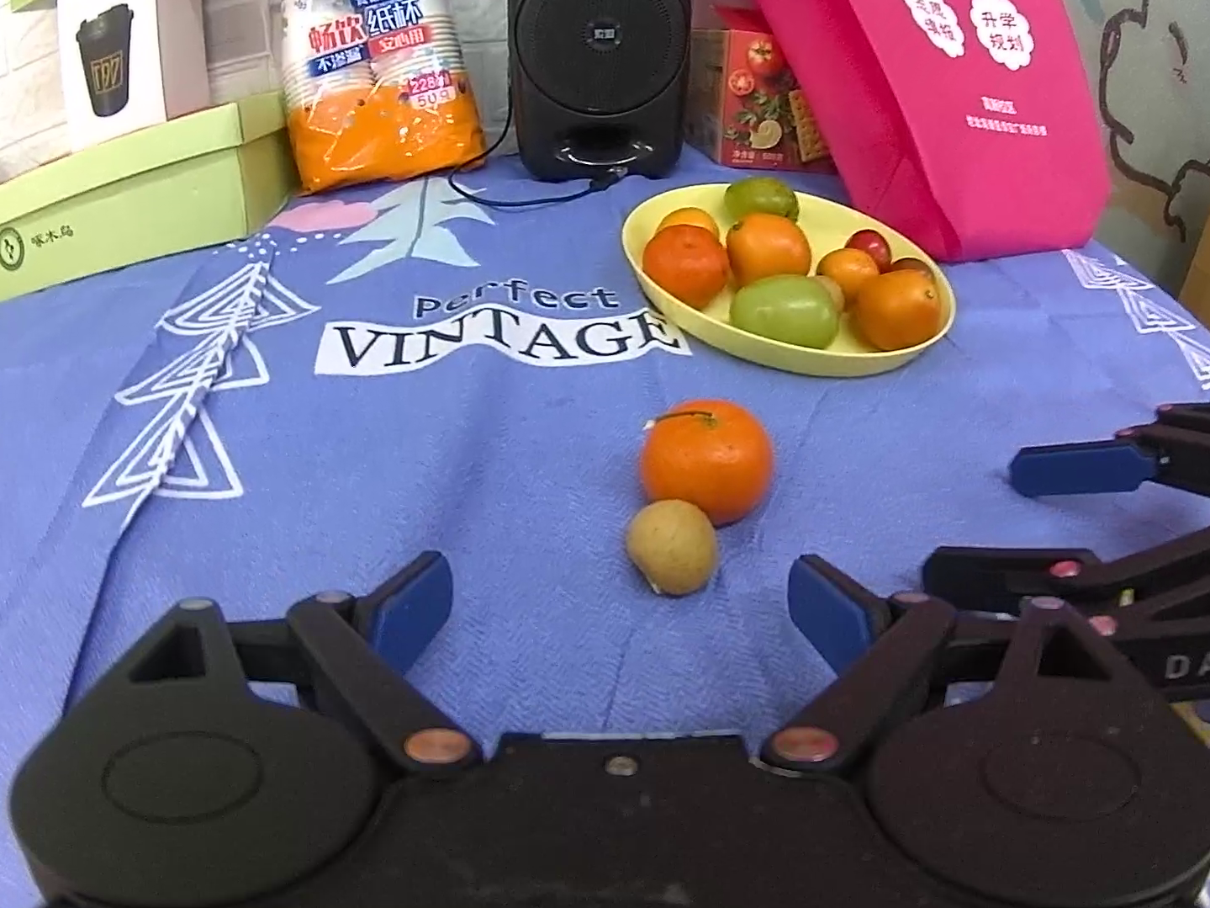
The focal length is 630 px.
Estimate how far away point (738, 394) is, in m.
0.25
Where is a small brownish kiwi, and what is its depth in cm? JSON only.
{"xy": [672, 548], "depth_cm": 16.5}
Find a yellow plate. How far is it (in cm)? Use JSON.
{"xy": [764, 353], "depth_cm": 26.2}
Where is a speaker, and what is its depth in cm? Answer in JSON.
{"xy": [598, 24], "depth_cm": 36.7}
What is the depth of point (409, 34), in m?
0.38
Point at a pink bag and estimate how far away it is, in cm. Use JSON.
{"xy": [932, 66], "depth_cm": 35.0}
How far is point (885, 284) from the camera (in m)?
0.27
